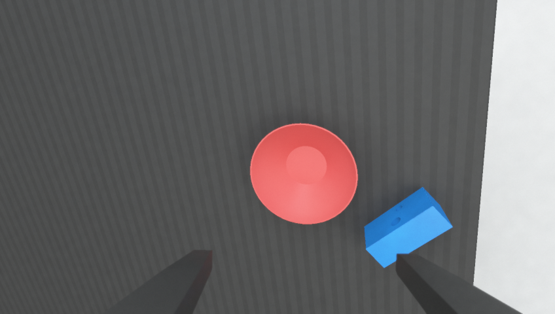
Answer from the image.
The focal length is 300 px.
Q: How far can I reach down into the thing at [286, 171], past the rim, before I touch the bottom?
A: Approx. 3.3 cm
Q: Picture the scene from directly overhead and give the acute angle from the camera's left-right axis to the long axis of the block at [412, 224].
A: Approx. 46 deg
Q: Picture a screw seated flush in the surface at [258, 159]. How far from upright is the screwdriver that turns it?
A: Approx. 50 deg
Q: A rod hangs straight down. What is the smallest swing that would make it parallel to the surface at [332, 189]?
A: Approx. 46 deg
